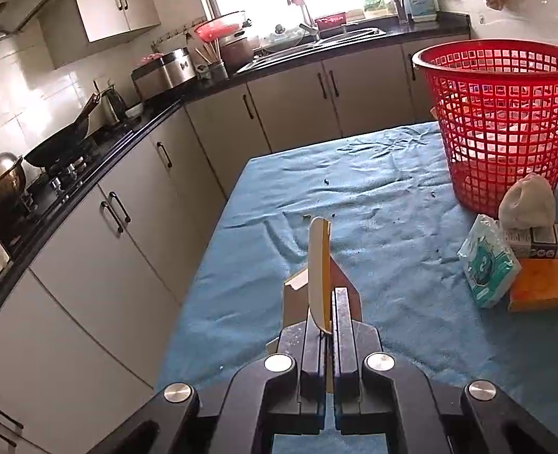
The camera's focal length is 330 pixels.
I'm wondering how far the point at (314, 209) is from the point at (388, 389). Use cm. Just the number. 38.9
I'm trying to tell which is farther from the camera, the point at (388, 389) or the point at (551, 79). point at (551, 79)
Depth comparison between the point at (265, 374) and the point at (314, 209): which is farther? point at (314, 209)
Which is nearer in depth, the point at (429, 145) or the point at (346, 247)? point at (346, 247)
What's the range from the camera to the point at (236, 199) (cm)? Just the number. 55.2
